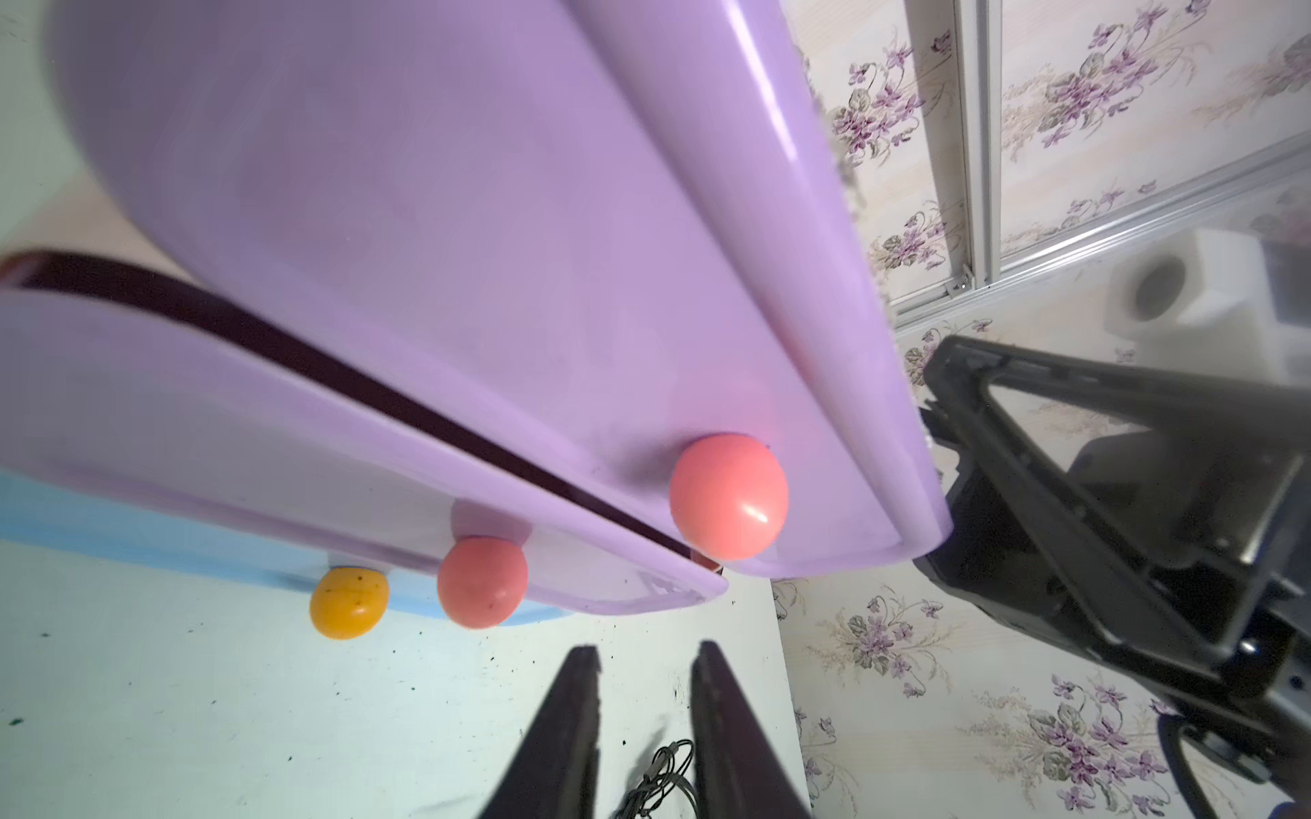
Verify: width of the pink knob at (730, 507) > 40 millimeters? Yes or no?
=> No
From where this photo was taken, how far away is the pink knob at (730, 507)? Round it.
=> 8 centimeters
